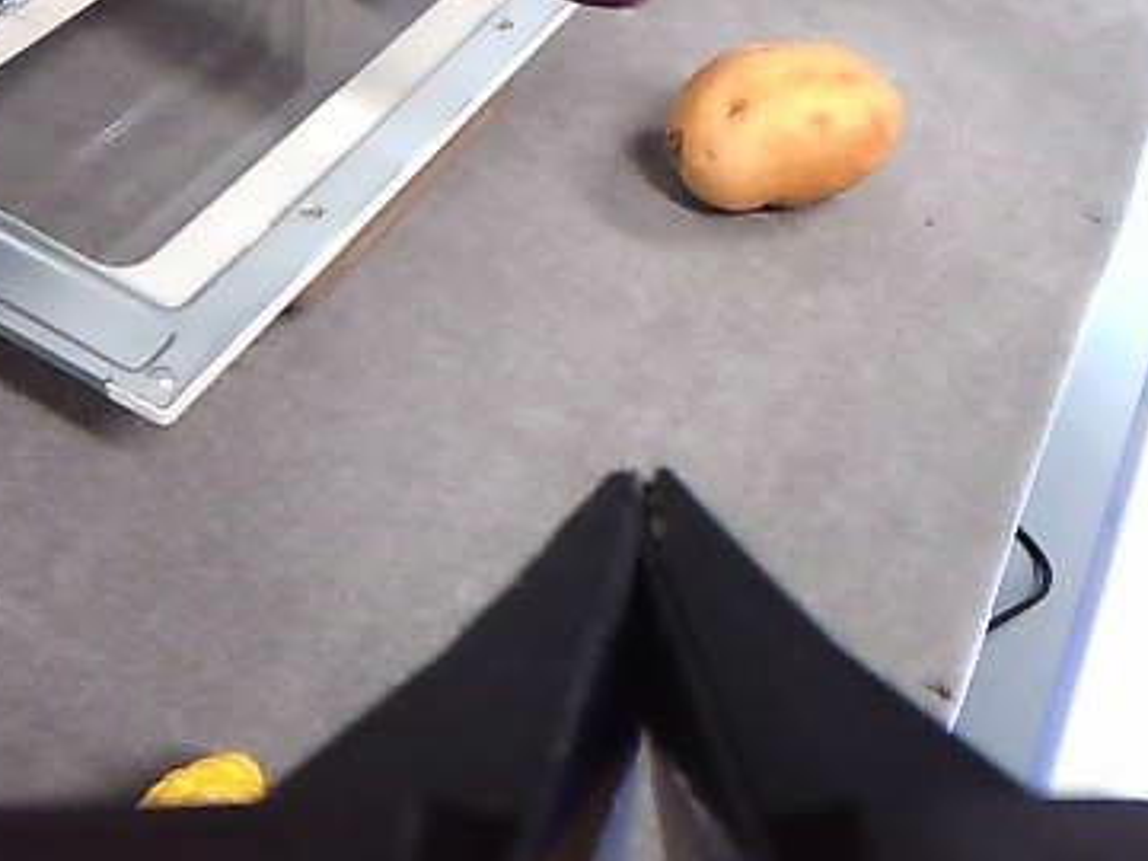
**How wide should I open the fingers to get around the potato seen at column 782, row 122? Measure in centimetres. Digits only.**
6.1

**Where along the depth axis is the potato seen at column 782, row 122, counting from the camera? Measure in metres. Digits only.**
0.527

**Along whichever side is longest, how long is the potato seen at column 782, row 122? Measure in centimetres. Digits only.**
8.9

